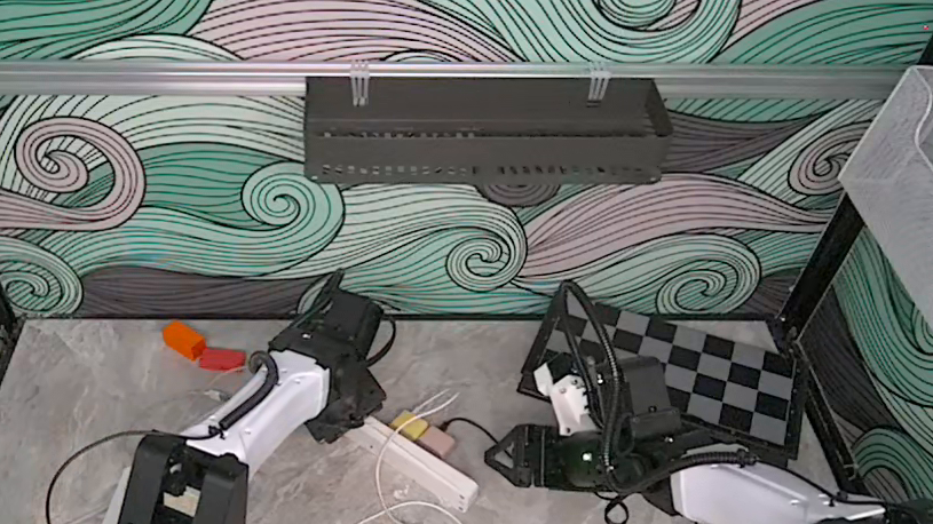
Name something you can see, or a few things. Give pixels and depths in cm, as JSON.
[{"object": "black checkered board", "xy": [738, 386], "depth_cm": 110.9}]
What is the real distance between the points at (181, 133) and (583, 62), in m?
0.497
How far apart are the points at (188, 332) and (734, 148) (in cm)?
77.7
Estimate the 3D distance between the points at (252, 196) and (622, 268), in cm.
54.5
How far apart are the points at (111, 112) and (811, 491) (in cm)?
87.0
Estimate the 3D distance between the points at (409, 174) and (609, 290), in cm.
38.7
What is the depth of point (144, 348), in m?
1.209
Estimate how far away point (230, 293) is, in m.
1.237
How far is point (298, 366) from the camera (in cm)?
79.4
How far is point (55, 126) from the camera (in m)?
1.043
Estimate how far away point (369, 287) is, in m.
1.240
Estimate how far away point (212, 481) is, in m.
0.651
